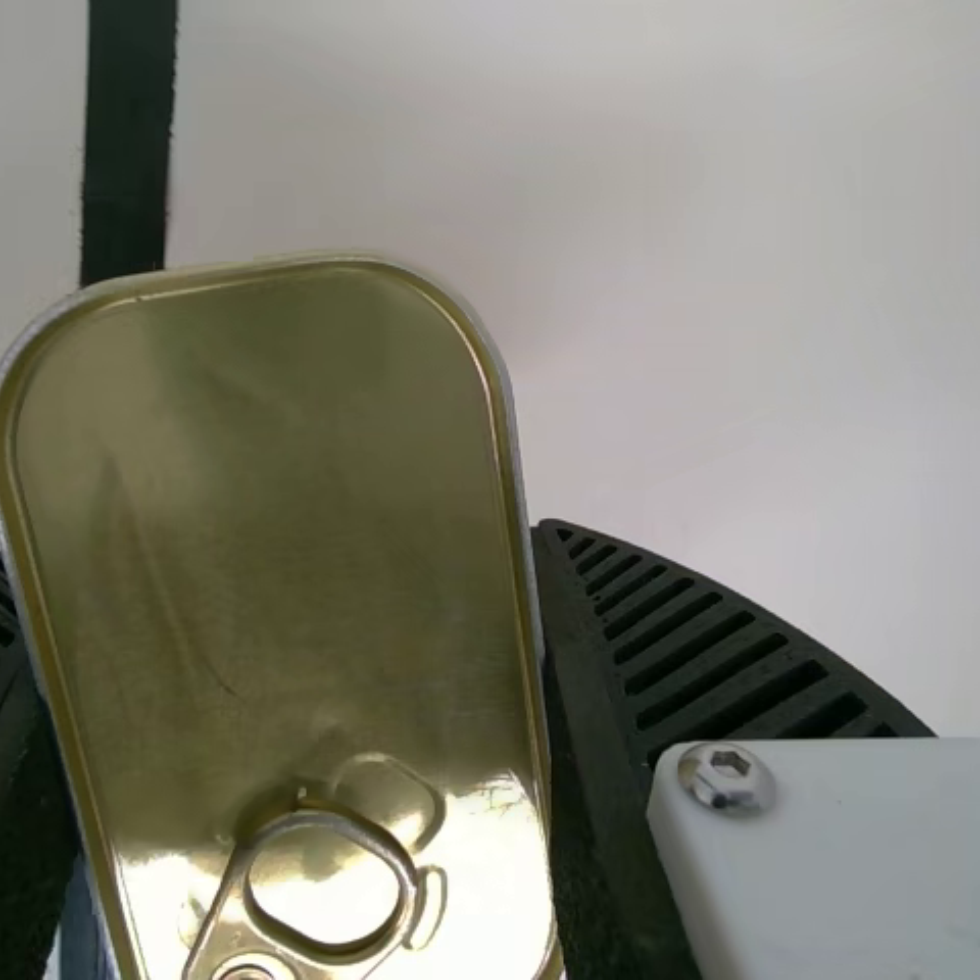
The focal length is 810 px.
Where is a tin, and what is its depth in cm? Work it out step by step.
Position in the image: (274, 531)
Endpoints: (31, 661), (536, 607)
Size in the image = sqrt((536 - 31)^2 + (661 - 607)^2) = 508 px
Real size: about 5.5 cm
Depth = focal length * real size / size in the image = 810 * 5.5 / 508 = 8.8 cm
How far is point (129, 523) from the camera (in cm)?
8.4
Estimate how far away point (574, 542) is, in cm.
11.0
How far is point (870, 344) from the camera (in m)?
0.217
